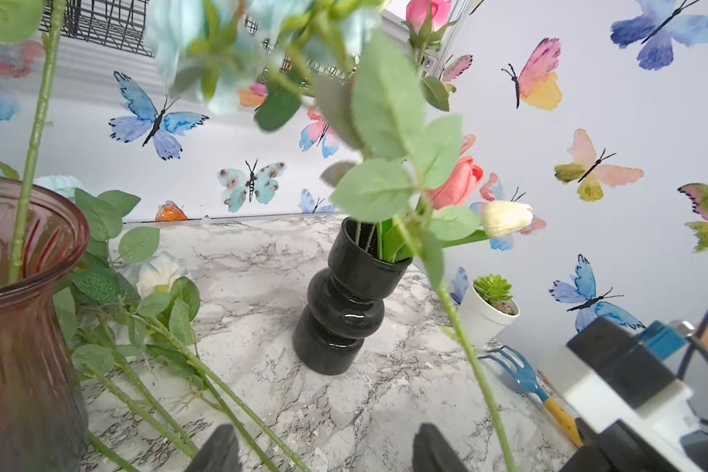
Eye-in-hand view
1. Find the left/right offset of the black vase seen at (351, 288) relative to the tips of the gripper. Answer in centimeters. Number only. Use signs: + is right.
3.6
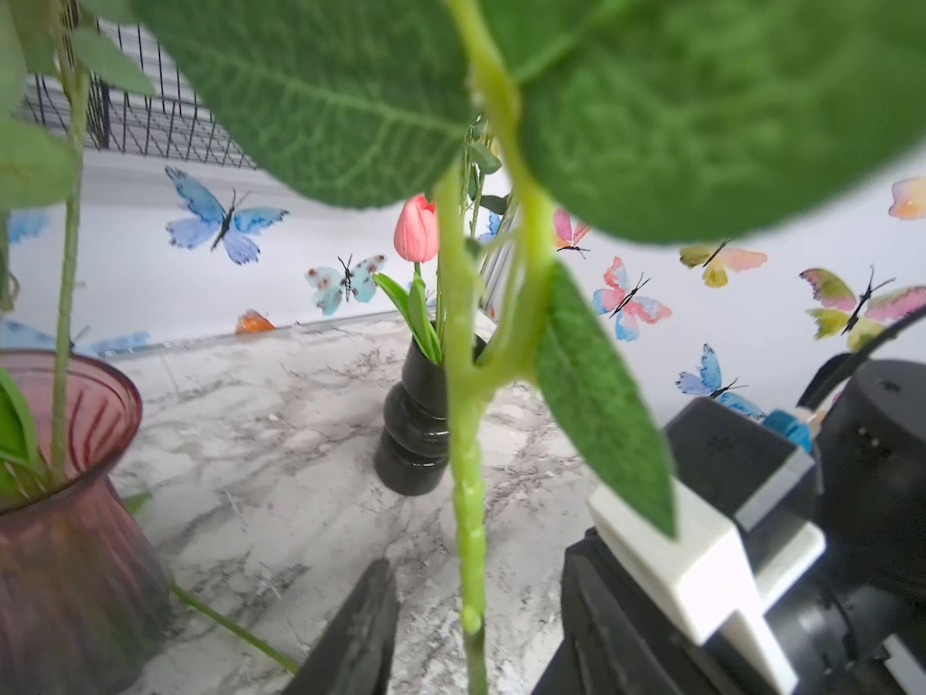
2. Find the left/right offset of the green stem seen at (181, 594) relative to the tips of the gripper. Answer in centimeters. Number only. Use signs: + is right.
-23.4
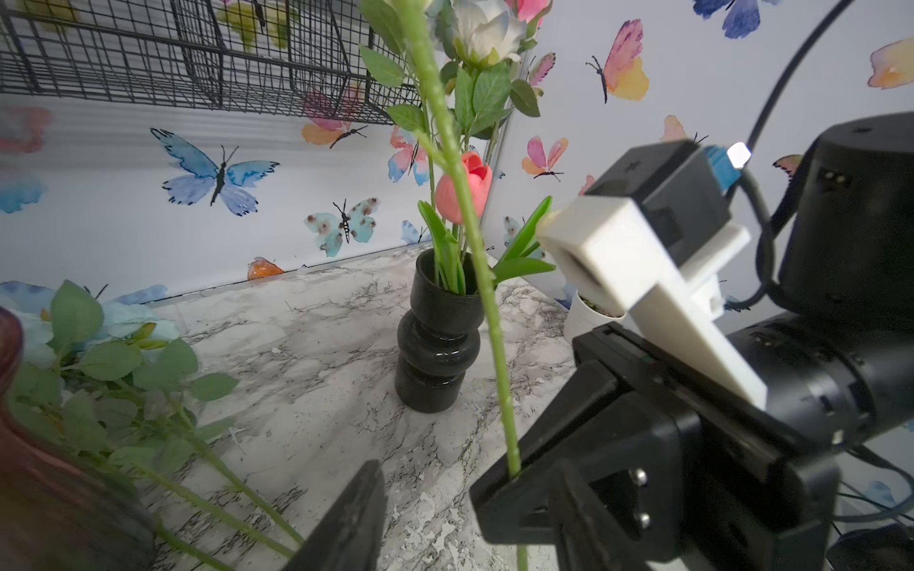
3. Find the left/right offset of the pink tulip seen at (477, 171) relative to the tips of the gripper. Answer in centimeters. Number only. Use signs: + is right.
1.0
